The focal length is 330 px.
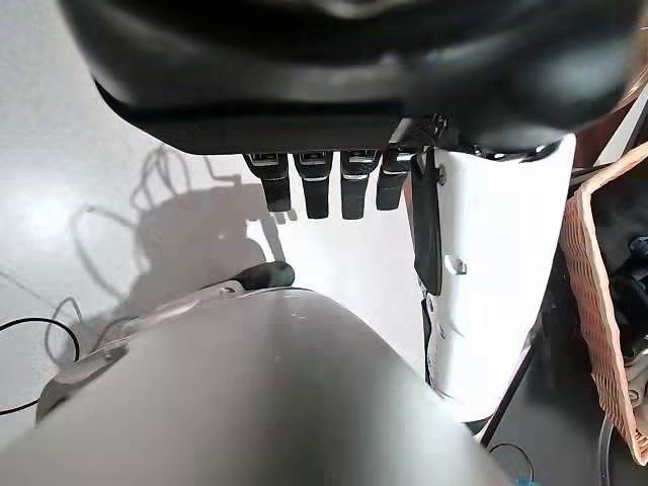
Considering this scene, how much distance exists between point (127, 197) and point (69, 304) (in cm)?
12.3

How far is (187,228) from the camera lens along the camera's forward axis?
0.36 m

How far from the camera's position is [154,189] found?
346mm

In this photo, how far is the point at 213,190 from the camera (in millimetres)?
360

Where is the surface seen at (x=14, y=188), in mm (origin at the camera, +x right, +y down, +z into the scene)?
(-305, -47, 313)

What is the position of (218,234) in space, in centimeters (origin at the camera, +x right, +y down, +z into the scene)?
(-12.8, -0.4, 36.5)

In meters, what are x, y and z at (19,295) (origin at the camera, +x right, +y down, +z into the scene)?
(-0.309, 0.057, 0.323)

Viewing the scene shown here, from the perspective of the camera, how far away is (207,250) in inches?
14.36

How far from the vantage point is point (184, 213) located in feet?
1.17

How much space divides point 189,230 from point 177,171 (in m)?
0.06

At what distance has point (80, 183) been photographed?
1.077 feet

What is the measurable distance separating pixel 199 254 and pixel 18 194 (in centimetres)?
17.3

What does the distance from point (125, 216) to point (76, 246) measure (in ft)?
0.18

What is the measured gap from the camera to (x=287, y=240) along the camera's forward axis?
383 millimetres

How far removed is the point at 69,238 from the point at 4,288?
7.4cm

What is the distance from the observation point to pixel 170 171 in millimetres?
348

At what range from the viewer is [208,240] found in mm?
364

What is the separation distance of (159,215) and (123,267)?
6.7cm
